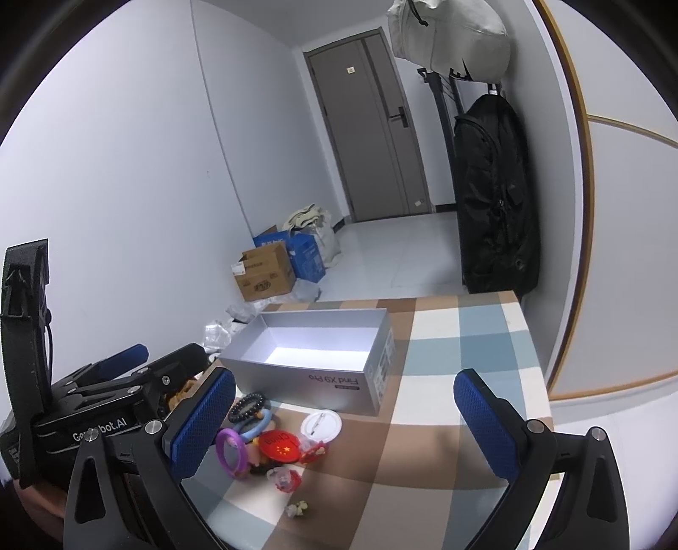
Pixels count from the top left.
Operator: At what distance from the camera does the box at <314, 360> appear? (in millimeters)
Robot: 328 millimeters
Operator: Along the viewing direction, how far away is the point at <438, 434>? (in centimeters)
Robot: 19 centimeters
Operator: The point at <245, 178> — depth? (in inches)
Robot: 55 inches
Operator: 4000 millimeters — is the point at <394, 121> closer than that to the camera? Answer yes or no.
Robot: yes
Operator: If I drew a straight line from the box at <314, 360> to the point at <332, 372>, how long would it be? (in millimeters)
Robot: 119 millimeters
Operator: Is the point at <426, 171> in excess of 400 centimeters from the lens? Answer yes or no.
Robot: no
